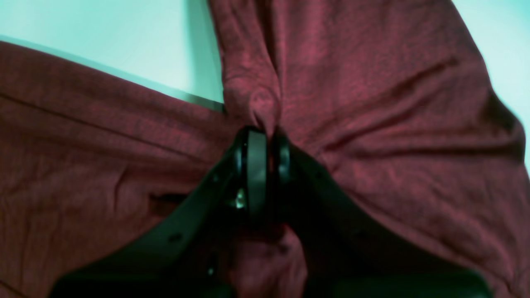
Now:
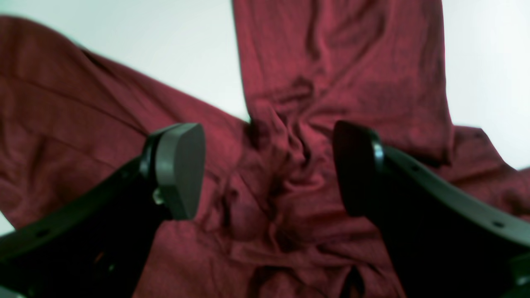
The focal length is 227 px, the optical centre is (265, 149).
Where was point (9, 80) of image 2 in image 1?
out of view
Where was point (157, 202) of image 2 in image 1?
on the gripper
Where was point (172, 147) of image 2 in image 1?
on the gripper
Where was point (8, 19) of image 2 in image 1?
out of view
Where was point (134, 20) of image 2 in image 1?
out of view
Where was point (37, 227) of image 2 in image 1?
on the gripper
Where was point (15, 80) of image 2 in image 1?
out of view
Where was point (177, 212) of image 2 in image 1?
on the gripper
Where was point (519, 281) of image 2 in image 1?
on the gripper
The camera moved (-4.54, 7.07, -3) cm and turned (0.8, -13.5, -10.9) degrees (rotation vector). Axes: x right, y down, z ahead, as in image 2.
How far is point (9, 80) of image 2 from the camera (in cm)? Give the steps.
Match in image 1: out of view, so can't triangulate
Estimated depth ≈ 25.3 cm
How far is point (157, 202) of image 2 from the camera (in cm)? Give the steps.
Match in image 1: it moves with the camera, so can't triangulate
Estimated depth ≈ 7.8 cm
